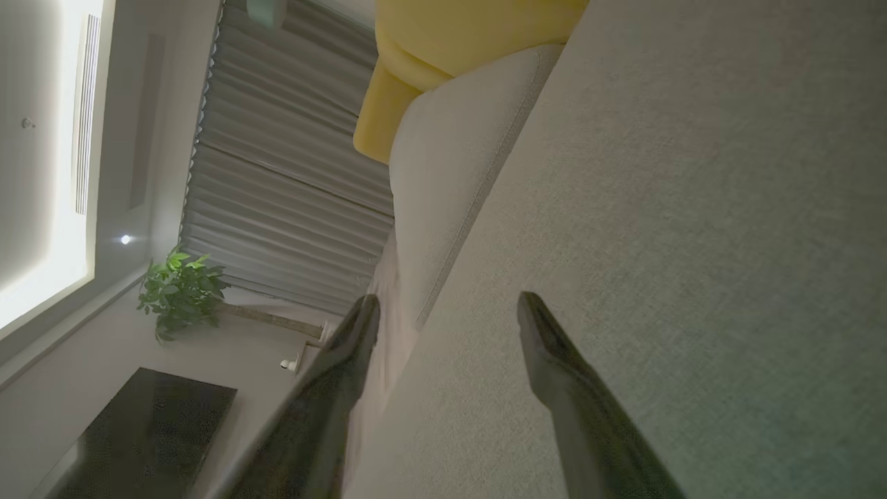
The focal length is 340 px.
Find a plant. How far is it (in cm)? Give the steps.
Location: (179, 291)
Edges: (170, 340), (192, 257)
Apparent size = √((192 - 170)² + (340 - 257)²) = 86 px
True size ≈ 76.9 cm
Depth = focal length · true size / apparent size = 340 · 76.9 / 86 = 304.0 cm
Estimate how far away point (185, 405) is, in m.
2.392
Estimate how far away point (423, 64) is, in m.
1.459
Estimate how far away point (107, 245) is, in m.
2.920
